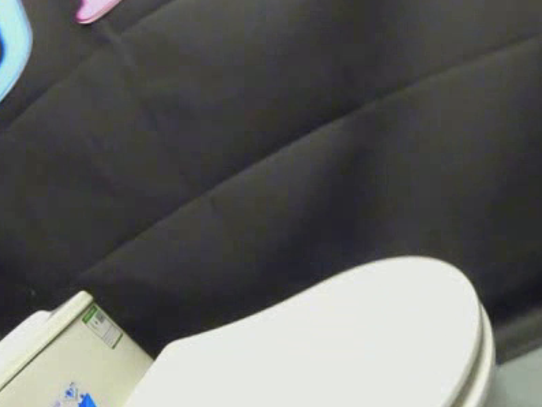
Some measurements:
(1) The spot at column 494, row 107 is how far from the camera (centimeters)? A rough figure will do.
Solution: 66 cm.
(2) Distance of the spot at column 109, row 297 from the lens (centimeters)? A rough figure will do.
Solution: 85 cm.
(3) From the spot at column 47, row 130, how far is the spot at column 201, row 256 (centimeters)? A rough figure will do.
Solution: 44 cm.
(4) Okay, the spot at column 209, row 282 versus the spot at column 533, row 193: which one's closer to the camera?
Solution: The spot at column 533, row 193.
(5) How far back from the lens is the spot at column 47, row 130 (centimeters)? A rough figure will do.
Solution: 81 cm.
